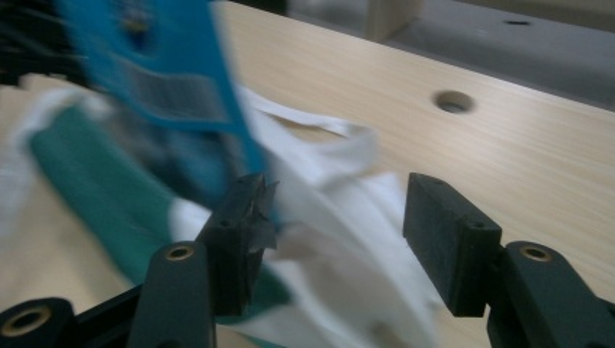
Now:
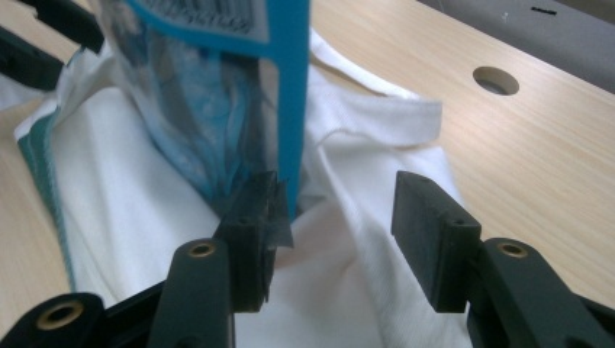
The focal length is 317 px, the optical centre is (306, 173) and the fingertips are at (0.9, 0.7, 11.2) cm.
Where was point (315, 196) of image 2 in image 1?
[293, 222]
